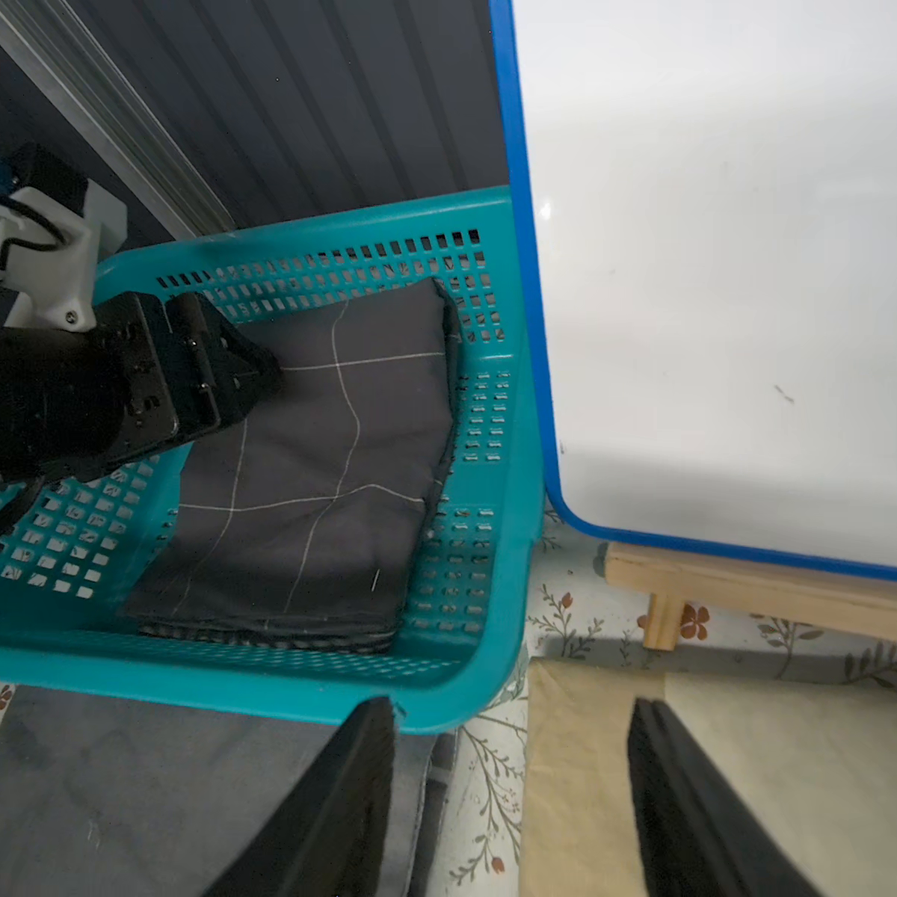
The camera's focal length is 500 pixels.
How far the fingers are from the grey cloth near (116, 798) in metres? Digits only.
0.285
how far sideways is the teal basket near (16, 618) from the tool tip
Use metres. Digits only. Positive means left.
+0.281
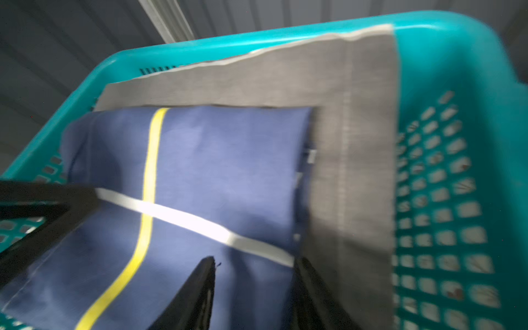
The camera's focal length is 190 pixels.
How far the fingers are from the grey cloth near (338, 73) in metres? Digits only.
0.113
